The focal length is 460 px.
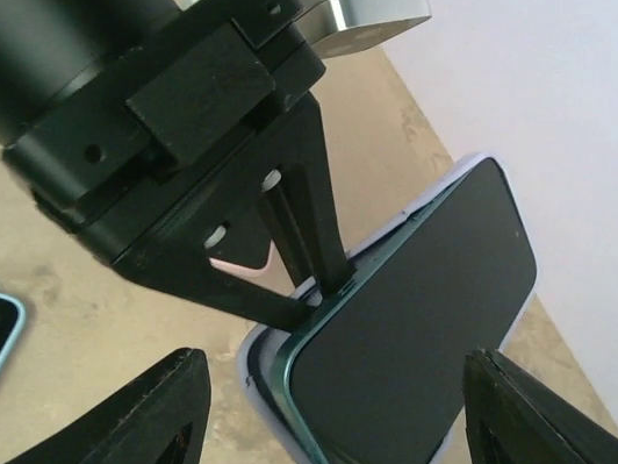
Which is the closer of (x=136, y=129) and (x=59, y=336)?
(x=136, y=129)

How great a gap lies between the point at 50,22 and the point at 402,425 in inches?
5.62

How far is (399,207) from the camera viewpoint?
0.513 m

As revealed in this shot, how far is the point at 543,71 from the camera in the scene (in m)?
0.471

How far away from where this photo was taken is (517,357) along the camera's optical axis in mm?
491

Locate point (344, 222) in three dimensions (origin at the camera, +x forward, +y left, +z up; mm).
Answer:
(468, -37, 10)

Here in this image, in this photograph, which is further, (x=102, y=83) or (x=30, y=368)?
(x=30, y=368)

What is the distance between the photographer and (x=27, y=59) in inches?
3.66

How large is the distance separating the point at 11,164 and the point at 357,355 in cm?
10.1

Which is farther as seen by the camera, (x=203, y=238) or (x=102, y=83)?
(x=203, y=238)

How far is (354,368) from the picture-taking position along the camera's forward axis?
0.450 feet

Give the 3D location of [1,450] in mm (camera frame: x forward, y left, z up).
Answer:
(279, 180, -128)

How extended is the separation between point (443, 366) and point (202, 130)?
0.393 feet

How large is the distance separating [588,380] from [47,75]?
614mm

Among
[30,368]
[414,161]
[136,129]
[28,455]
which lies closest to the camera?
[28,455]

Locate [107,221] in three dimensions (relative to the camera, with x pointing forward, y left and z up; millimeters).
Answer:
(96, 42, 2)

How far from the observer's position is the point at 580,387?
20.22 inches

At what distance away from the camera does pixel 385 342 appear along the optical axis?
5.74 inches

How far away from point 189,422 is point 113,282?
288 mm

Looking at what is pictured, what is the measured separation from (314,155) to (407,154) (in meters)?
0.457

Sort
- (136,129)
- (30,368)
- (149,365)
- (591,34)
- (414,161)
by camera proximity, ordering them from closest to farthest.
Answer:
(136,129) → (30,368) → (149,365) → (591,34) → (414,161)

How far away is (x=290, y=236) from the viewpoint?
0.509 feet

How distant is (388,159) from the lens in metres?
0.540
